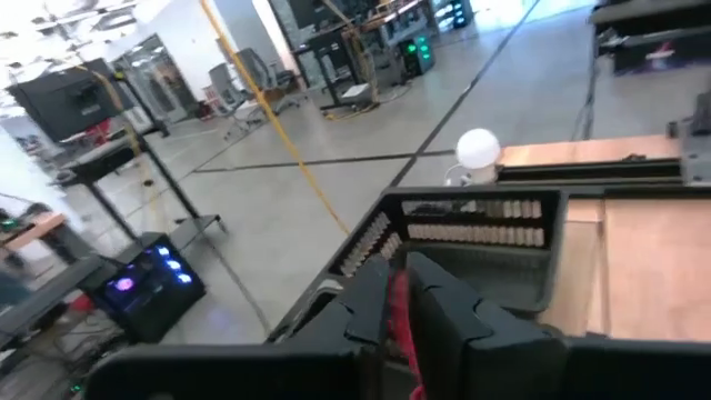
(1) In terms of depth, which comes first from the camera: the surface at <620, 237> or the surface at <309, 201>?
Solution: The surface at <620, 237>
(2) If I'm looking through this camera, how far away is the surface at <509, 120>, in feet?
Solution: Around 9.0 feet
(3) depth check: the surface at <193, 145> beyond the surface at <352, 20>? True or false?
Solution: True
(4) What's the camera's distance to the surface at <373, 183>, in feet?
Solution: Around 8.8 feet
